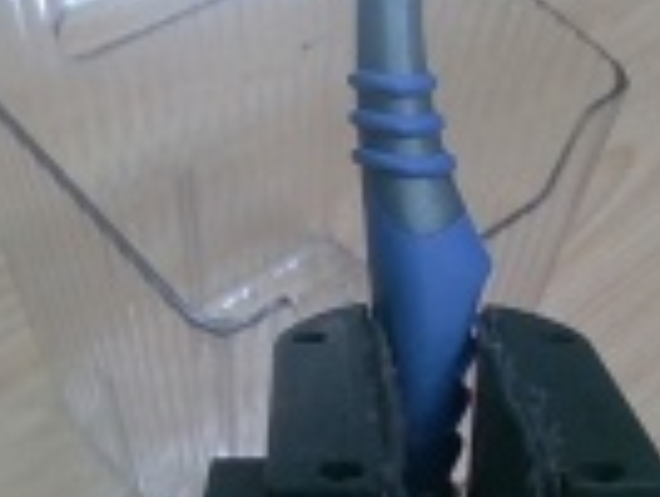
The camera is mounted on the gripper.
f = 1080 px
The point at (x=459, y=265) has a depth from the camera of 4.0 in.
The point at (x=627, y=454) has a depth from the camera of 3.2 in.
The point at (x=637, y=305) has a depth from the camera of 12.6 in.
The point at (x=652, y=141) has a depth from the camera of 14.7 in.
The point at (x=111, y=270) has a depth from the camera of 7.5 in.
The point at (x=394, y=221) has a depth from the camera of 3.9 in.
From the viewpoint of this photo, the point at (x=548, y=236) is 9.4 in away.
